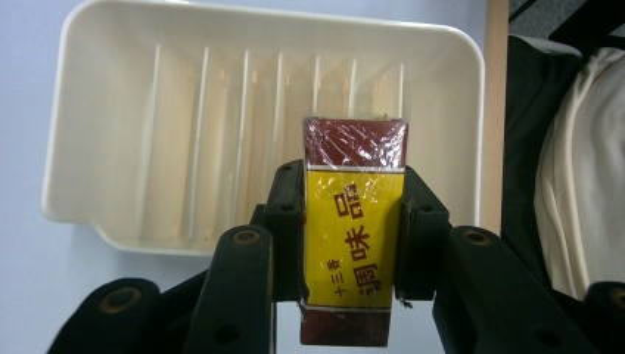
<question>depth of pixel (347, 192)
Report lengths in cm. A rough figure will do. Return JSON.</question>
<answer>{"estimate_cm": 8}</answer>
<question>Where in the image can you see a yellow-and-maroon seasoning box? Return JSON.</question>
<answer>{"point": [354, 227]}</answer>
